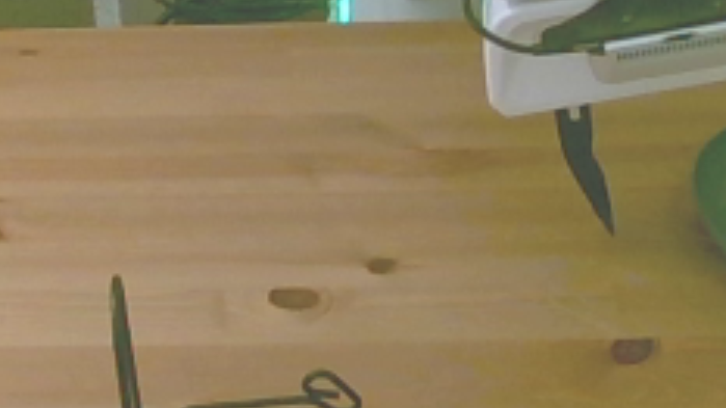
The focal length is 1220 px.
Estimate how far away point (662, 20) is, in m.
0.653
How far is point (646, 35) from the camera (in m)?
0.657
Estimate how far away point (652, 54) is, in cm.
66.1
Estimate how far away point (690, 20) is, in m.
0.650
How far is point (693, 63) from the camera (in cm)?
66.1
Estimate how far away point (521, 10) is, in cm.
64.9
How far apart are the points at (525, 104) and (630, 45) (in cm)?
6.6
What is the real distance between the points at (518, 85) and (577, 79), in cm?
3.2
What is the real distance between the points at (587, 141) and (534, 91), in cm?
5.0
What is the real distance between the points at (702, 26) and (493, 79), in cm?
11.2
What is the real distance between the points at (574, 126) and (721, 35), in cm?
9.4
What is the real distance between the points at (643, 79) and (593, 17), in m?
0.047
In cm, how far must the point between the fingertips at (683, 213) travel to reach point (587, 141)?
8.4
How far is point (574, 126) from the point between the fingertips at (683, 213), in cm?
9.7
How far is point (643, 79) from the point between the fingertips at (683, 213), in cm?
11.0
